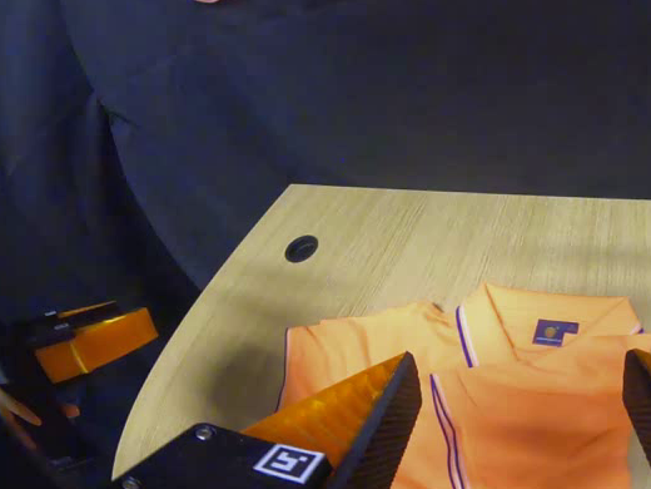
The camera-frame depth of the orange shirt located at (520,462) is 9.9 in.
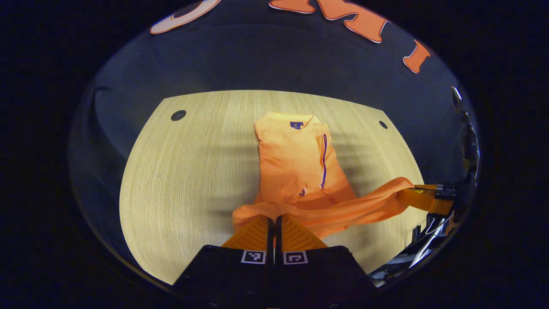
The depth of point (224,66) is 13.7 in.
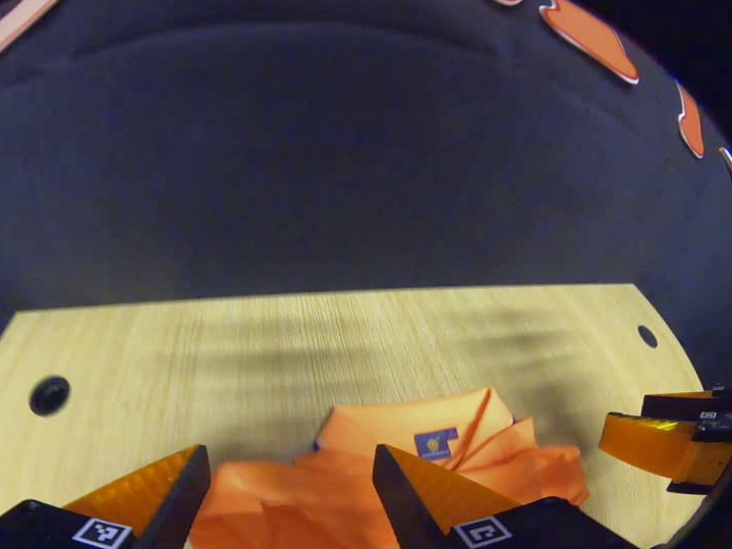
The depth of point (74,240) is 9.8 in.
